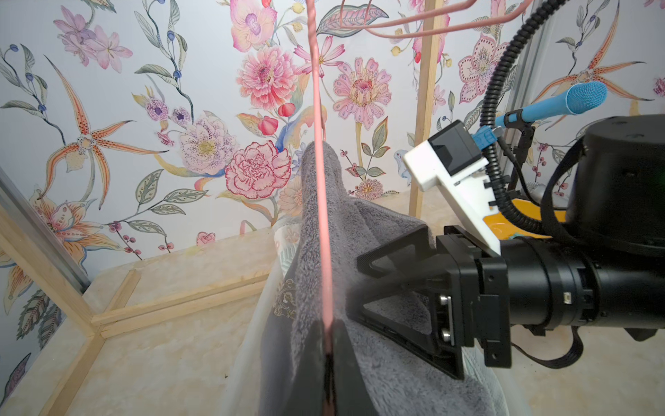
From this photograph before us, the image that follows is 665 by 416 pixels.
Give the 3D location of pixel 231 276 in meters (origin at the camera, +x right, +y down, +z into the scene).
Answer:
(-0.206, 0.145, 0.491)

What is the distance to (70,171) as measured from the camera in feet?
1.468

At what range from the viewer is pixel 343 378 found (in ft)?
0.217

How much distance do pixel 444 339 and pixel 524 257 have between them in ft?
0.262

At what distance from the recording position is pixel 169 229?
0.551 meters

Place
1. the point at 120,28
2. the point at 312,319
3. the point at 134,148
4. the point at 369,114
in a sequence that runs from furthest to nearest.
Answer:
the point at 369,114 → the point at 134,148 → the point at 120,28 → the point at 312,319

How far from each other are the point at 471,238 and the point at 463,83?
2.005 ft

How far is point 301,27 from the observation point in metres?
0.464

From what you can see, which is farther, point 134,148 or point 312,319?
point 134,148

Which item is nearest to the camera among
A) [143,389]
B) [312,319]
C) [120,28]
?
[312,319]

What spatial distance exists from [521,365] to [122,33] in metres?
0.769

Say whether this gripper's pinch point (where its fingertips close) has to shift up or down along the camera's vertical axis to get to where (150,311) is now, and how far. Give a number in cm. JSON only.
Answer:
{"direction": "down", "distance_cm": 12.5}

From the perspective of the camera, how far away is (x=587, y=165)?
13.5 centimetres

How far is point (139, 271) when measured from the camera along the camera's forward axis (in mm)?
511

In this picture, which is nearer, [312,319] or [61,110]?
[312,319]

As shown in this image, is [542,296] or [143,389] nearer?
[542,296]

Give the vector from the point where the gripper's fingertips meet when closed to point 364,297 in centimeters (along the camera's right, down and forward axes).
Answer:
(2.5, 1.3, 7.1)

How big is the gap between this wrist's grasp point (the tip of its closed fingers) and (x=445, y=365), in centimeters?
9.8

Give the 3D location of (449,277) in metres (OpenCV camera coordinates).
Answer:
(0.070, 0.040, 0.136)

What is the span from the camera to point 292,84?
0.500 meters

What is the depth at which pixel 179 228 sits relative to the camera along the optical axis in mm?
557

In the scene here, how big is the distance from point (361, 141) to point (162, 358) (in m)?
0.564

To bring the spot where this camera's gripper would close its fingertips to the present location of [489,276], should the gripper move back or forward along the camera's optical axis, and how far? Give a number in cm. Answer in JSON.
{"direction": "forward", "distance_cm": 4.4}

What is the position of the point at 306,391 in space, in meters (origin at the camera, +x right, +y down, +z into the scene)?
(-0.006, 0.047, 0.062)

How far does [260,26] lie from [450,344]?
1.763 feet

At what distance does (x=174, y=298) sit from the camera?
1.332ft

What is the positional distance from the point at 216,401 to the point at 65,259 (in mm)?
478
